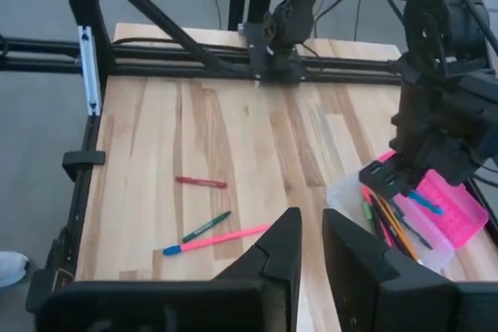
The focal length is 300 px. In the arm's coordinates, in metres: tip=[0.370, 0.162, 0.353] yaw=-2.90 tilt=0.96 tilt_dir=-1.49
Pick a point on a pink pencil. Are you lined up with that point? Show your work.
Pink pencil: at (200, 243)
Spot straight below the gripper: (233, 324)
Error right in the picture ~ -0.060 m
Error up in the picture ~ 0.108 m
Picture right, in the arm's axes = (cos(yaw), sin(yaw)) = (cos(-2.90), sin(-2.90)) = (-0.971, -0.239)
Picture up, in the arm's axes = (-sin(yaw), cos(yaw)) = (0.239, -0.971)
Move = error right * picture right + error up * picture up = -0.060 * (-0.971, -0.239) + 0.108 * (0.239, -0.971) = (0.084, -0.091) m
Target = tip + move = (0.370, 0.162) + (0.084, -0.091) = (0.454, 0.071) m
Length of the move = sqrt(0.084**2 + (-0.091)**2) = 0.124 m
Lined up (within 0.02 m)? 0.124 >= 0.02, so no
